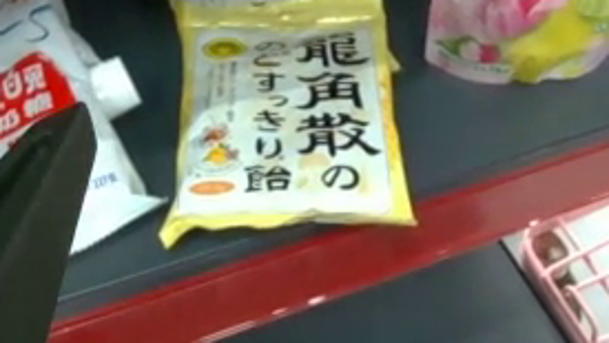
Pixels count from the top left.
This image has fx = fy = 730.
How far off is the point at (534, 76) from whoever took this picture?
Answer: approximately 18 inches
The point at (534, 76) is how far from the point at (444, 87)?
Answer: approximately 2 inches
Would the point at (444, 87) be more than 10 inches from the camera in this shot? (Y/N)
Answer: Y
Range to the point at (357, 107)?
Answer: approximately 16 inches
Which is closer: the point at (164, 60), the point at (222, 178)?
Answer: the point at (222, 178)
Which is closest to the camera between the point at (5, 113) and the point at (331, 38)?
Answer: the point at (5, 113)
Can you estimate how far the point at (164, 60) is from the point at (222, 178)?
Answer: approximately 5 inches
